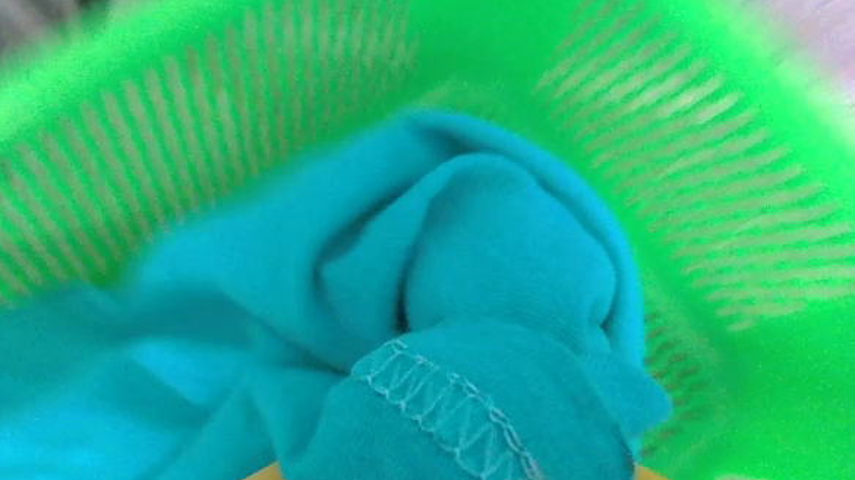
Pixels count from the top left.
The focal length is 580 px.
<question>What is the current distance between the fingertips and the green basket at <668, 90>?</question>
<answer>Approximately 15 cm</answer>
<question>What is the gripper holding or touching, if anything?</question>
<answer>It appears to be holding or touching the blue-teal cloth.</answer>
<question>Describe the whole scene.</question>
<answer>A crumpled blue-teal cloth with a line of lighter zigzag stitching fills the lower middle and left of the view. Around it are the bright green walls of a basket with rows of narrow slots. Small bits of something yellow show at the bottom edge, and the surroundings in the upper corners are blurry.</answer>
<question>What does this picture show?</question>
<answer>A bright green slotted plastic basket with a blue-teal piece of fabric bunched up in it.</answer>
